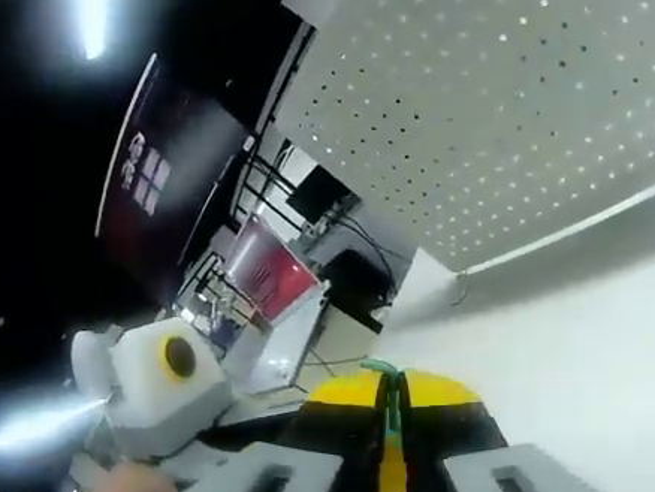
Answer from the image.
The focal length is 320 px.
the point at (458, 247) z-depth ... 17 inches
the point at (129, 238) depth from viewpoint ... 31 inches
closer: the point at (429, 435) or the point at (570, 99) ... The point at (429, 435)
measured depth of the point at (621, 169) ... 8 inches
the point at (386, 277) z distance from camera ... 110 inches
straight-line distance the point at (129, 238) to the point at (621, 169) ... 41 inches
